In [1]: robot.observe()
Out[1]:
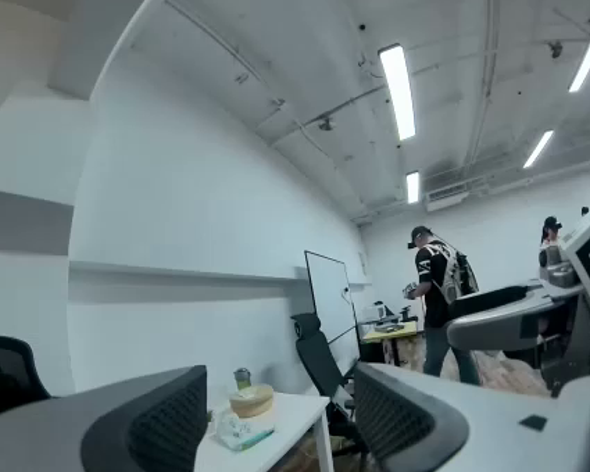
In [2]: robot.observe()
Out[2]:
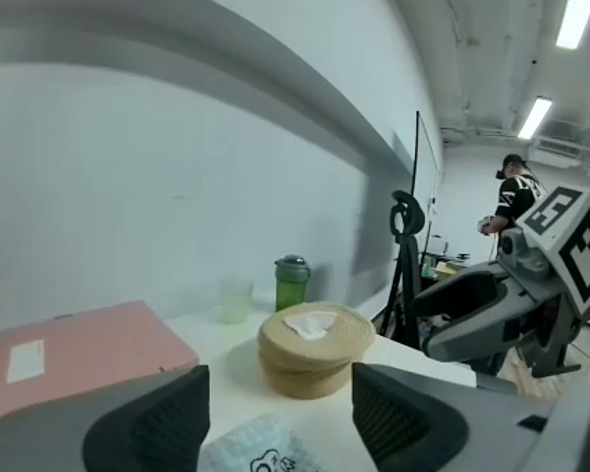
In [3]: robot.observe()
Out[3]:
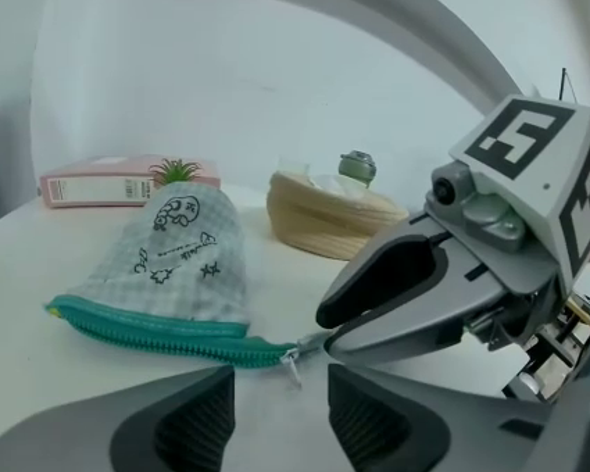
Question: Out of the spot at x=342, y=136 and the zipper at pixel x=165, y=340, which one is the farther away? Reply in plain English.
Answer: The farther one is the spot at x=342, y=136.

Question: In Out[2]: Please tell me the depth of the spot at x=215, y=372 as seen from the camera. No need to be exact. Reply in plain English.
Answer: Roughly 29 centimeters.

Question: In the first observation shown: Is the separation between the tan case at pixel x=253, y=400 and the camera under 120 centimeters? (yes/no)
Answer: Yes.

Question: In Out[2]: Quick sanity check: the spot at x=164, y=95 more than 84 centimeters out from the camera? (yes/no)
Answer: No.

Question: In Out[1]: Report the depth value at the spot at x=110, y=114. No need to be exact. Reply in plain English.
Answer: Around 82 centimeters.

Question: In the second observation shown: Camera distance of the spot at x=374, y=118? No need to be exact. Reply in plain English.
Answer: Depth: 93 centimeters.

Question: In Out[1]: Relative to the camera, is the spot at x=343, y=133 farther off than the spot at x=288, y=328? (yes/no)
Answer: Yes.

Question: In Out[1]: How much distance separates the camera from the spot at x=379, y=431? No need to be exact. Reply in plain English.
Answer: 6 centimeters, roughly.

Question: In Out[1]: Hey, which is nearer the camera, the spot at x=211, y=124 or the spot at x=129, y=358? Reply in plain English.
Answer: The spot at x=129, y=358 is in front.

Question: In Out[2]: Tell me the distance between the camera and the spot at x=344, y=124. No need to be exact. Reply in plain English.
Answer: 95 centimeters.

